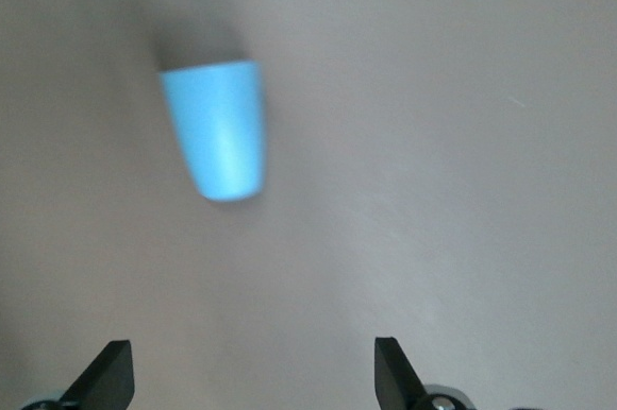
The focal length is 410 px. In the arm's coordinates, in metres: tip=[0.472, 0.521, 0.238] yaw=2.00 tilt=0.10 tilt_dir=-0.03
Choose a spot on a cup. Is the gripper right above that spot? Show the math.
Cup: at (215, 130)
Going straight down, the gripper lands at: (278, 206)
Gap right in the image ≈ -0.051 m
Gap up in the image ≈ 0.075 m
Image right, in the arm's axes = (cos(yaw), sin(yaw)) = (cos(2.00), sin(2.00)) = (-0.416, 0.909)
Image up, in the arm's axes = (-sin(yaw), cos(yaw)) = (-0.909, -0.416)
Move = gap right × image right + gap up × image up = -0.051 × (-0.416, 0.909) + 0.075 × (-0.909, -0.416) = (-0.047, -0.078) m
New position = tip + move = (0.472, 0.521) + (-0.047, -0.078) = (0.425, 0.443) m
Length of the move = √((-0.047)² + (-0.078)²) = 0.091 m
Lined up (within 0.02 m)? 0.091 ≥ 0.02, so no
